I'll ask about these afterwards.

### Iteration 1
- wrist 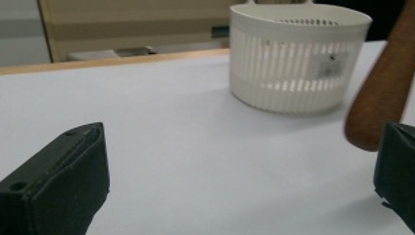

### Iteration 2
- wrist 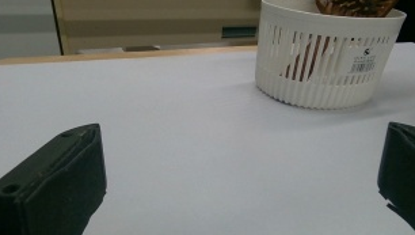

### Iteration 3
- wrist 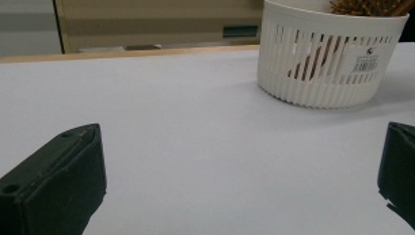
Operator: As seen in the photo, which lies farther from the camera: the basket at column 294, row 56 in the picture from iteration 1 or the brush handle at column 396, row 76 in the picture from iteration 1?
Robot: The basket lies farther out.
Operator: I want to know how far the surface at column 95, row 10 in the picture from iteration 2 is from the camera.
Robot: The surface at column 95, row 10 in the picture from iteration 2 sits about 131.3 cm away.
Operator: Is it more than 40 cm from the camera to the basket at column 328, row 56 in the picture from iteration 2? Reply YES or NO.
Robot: NO.
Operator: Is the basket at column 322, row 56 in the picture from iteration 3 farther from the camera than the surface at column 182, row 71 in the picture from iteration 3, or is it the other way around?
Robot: The more distant is the surface at column 182, row 71 in the picture from iteration 3.
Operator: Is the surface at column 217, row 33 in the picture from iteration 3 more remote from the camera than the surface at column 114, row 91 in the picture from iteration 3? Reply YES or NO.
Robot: YES.
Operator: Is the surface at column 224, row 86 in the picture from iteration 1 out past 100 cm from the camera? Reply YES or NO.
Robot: NO.
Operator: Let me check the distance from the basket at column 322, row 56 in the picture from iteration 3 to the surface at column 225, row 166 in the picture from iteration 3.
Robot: It comes to 15.4 cm.
